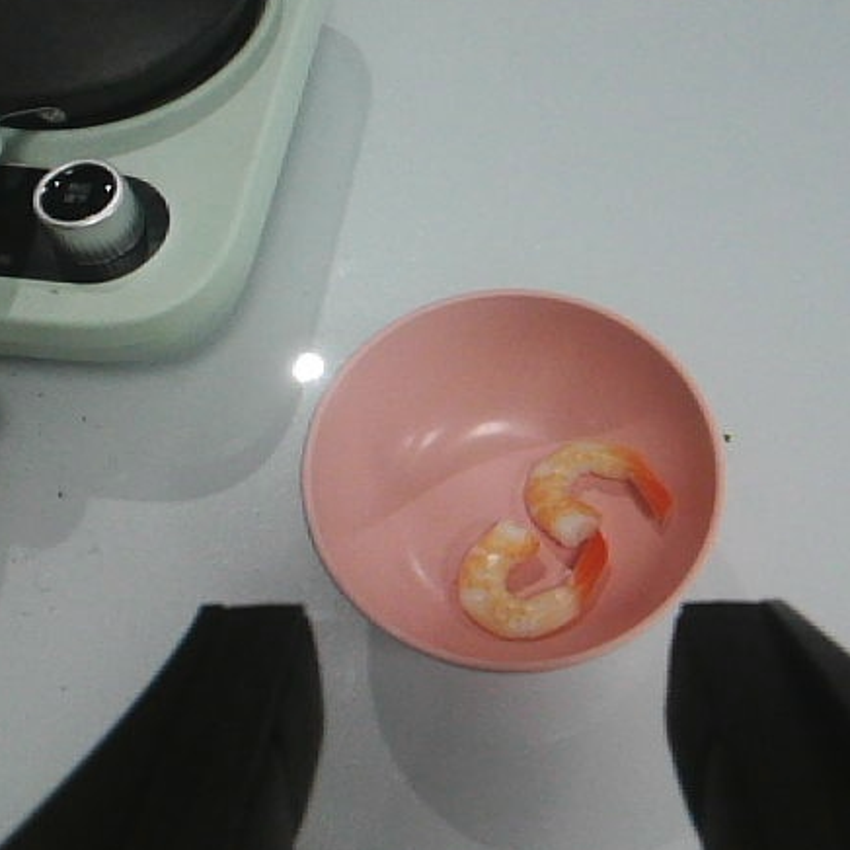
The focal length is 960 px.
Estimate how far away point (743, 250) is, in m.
0.42
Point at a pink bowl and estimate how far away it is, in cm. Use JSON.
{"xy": [435, 418], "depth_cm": 35.3}
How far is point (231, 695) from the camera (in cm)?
9.4
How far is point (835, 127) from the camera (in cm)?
45.2
